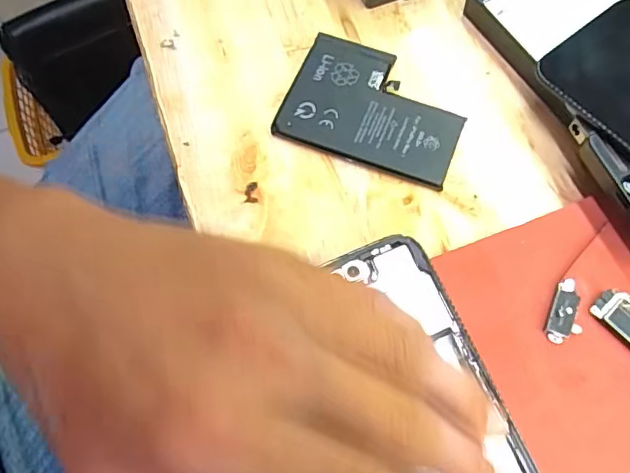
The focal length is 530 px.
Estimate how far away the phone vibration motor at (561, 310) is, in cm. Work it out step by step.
Endpoints: (559, 281), (563, 342)
True size ≈ 2.6 cm
Apparent size = √((563 - 559)² + (342 - 281)²) = 61 px
Distance from the camera = focal length × true size / apparent size = 530 × 2.6 / 61 = 22.6 cm
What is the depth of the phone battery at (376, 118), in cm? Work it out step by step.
Endpoints: (292, 81), (459, 138)
True size ≈ 8.9 cm
Apparent size = √((459 - 292)² + (138 - 81)²) = 176 px
Distance from the camera = focal length × true size / apparent size = 530 × 8.9 / 176 = 26.8 cm
